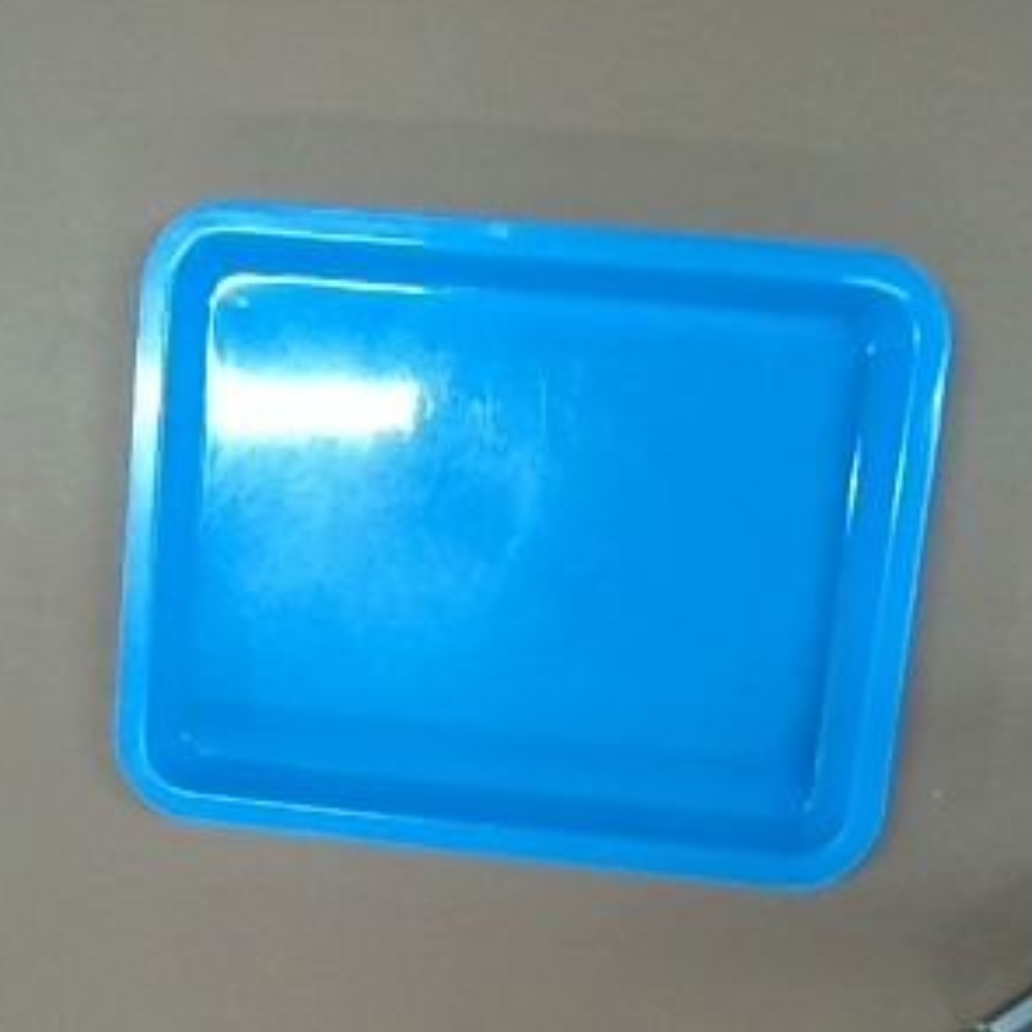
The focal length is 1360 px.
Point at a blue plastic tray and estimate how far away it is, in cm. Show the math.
Position in the image: (529, 519)
Opposite edges: (130, 492), (916, 578)
Size in pixels = sqrt((916 - 130)^2 + (578 - 492)^2) = 791 px
Real size: about 33.3 cm
Distance from the camera = focal length * real size / size in pixels = 1360 * 33.3 / 791 = 57.3 cm
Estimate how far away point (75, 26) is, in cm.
58.4
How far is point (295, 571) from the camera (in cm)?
60.9
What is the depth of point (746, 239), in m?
0.572
